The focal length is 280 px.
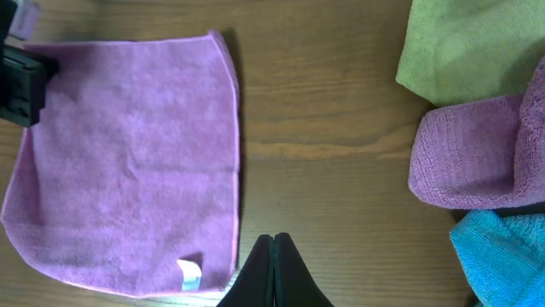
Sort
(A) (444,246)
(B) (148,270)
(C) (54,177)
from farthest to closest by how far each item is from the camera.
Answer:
(C) (54,177) → (B) (148,270) → (A) (444,246)

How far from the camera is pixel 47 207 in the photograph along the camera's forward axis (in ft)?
1.133

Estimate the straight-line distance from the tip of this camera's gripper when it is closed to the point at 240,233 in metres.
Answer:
0.220

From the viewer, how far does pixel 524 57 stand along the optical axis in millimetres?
255

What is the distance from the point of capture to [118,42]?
13.89 inches

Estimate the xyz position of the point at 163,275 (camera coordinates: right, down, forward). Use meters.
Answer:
(-0.120, 0.139, 0.311)

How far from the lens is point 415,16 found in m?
0.288

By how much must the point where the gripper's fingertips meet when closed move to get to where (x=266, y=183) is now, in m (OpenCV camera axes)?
(-0.003, 0.000, 0.213)

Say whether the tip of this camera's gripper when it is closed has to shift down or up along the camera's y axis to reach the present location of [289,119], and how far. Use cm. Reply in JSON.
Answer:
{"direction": "up", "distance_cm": 7.1}

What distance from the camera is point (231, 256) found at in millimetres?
303

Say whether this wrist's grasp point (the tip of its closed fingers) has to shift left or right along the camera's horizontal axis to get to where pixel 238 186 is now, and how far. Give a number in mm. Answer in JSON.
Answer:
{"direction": "left", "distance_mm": 35}

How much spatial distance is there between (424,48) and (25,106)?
0.409 metres

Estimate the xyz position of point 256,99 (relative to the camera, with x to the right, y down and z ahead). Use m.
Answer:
(-0.015, -0.061, 0.321)

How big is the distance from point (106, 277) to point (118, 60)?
0.266m

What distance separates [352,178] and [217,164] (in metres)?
0.149

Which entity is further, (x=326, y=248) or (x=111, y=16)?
(x=111, y=16)

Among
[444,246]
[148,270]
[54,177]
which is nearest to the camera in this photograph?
[444,246]

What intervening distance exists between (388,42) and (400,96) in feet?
0.209

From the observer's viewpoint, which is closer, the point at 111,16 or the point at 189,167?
the point at 189,167

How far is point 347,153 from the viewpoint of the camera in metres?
0.298

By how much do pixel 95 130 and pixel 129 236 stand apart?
14.1 cm

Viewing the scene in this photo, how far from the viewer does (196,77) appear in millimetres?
331

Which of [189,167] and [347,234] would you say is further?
[189,167]

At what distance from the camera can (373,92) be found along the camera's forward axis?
0.302m

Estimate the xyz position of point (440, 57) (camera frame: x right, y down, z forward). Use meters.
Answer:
(0.166, -0.092, 0.266)

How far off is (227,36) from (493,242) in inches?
13.23

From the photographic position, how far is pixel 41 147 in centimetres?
35.7
